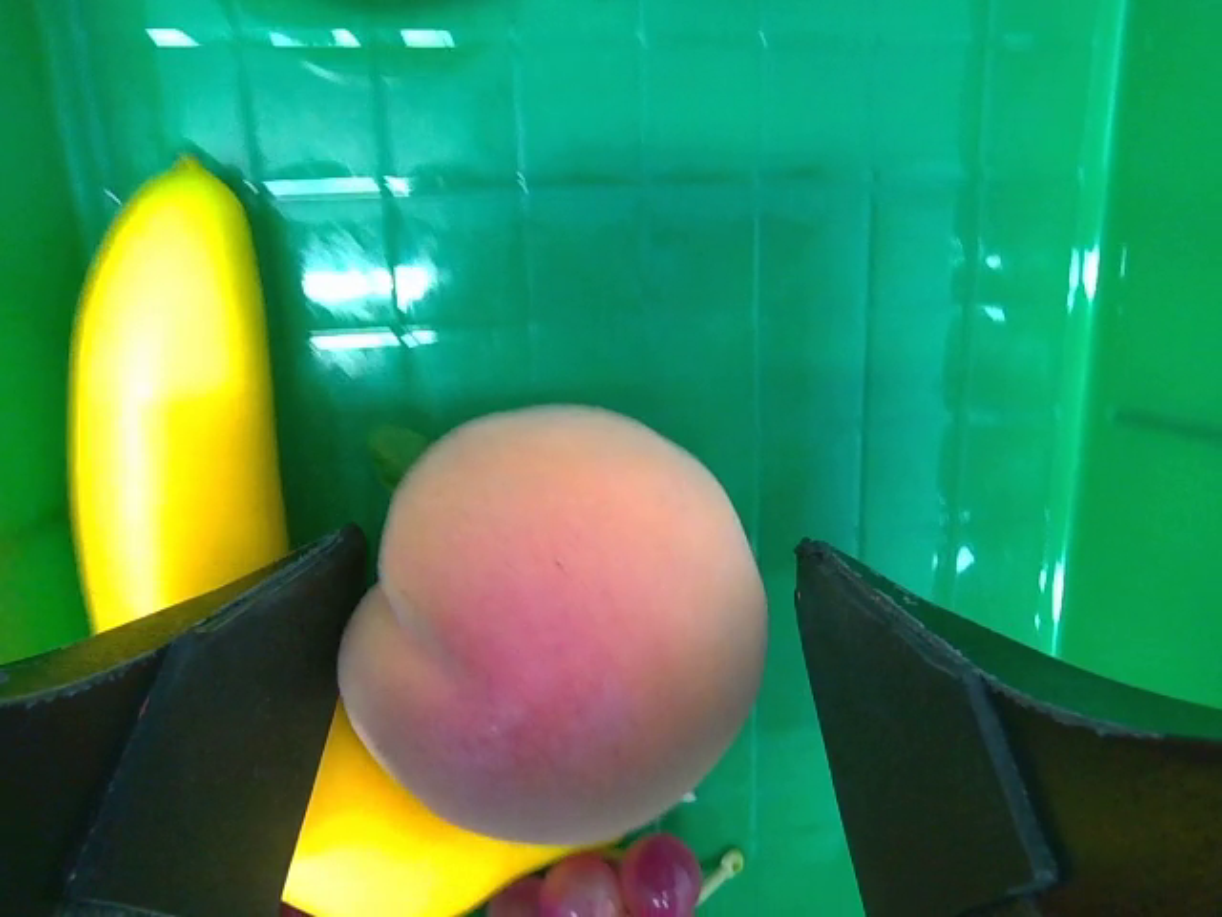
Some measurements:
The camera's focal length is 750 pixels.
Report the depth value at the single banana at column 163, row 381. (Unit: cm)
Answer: Approx. 12.0 cm.
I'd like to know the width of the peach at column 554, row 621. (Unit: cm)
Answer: Approx. 6.7 cm.
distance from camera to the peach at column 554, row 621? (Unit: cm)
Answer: Approx. 11.5 cm.
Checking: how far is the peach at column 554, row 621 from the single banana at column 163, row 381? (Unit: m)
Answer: Approx. 0.074 m.
